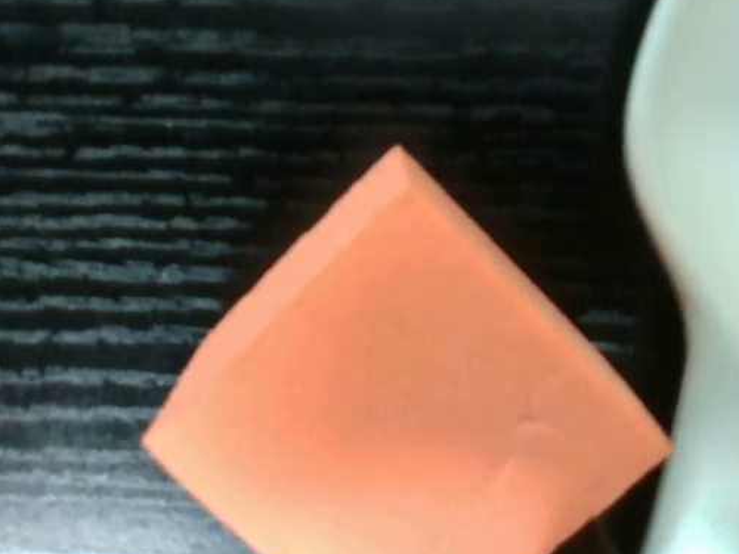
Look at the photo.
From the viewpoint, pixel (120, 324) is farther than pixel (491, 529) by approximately 3.6 centimetres.
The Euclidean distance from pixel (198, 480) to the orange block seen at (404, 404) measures 2.3 centimetres.
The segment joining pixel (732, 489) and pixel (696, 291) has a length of 2.4 centimetres.
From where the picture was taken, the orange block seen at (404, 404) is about 9.2 centimetres away.
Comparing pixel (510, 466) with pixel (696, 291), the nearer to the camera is pixel (510, 466).
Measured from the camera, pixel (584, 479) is 9.3 centimetres away.
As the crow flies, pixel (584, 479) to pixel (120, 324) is 7.1 centimetres.
